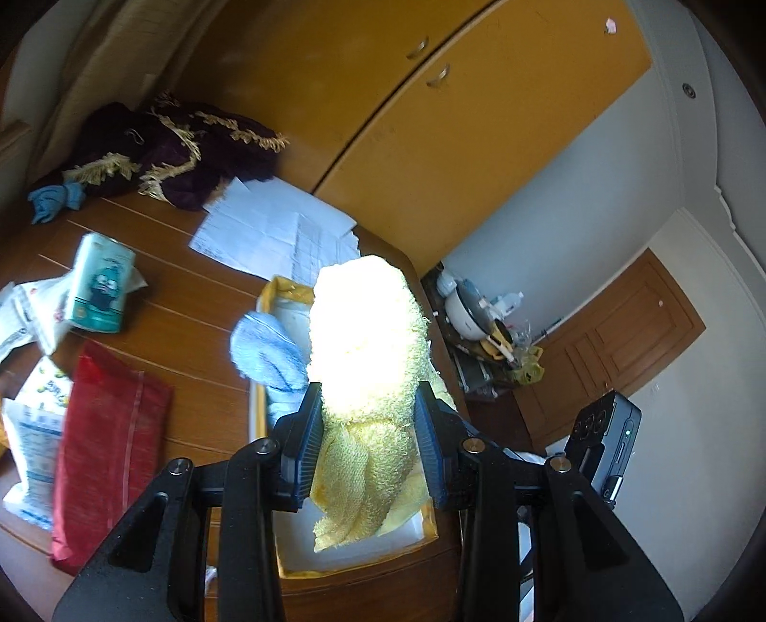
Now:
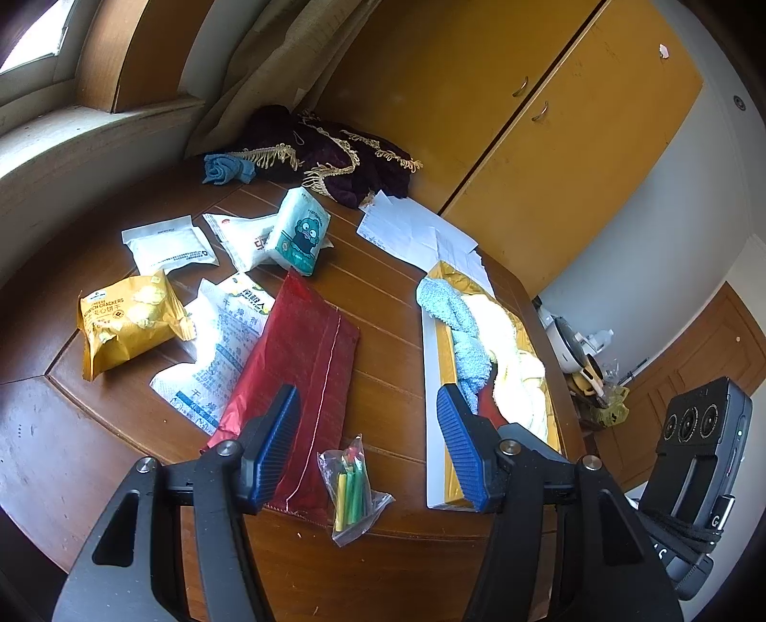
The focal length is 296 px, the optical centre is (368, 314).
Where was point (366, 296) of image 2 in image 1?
[185, 336]
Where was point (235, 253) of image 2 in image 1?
[41, 331]
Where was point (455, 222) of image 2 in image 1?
[331, 198]
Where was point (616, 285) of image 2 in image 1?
[526, 249]
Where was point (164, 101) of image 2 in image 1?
out of view
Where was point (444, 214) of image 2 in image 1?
[319, 190]
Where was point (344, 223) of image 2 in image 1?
[177, 235]
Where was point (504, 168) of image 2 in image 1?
[388, 138]
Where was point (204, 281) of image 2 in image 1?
[7, 400]
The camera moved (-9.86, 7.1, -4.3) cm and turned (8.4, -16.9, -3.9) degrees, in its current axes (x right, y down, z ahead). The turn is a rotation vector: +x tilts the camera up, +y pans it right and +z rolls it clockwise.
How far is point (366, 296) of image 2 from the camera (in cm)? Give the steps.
Match in image 1: (185, 336)
Lens distortion: too large to triangulate
Estimated depth ≈ 32.6 cm
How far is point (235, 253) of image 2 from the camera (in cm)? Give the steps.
Match in image 1: (41, 331)
Lens distortion: too large to triangulate
Estimated depth ≈ 22.8 cm
